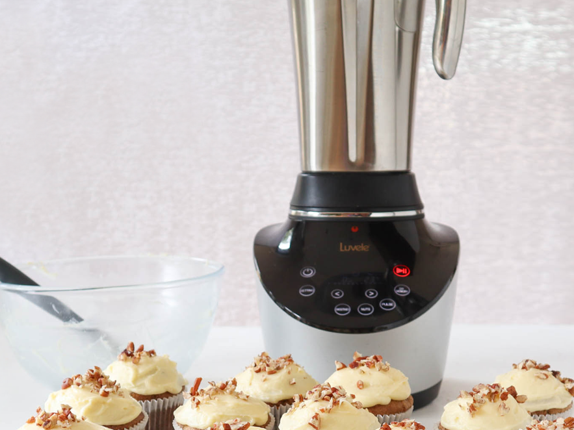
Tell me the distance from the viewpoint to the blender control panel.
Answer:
~87.3 cm
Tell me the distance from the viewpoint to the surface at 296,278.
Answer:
~88.4 cm
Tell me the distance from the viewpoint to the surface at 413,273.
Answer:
~88.0 cm
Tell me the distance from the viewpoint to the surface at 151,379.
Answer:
~87.0 cm
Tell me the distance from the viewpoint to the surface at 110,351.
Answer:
~93.4 cm
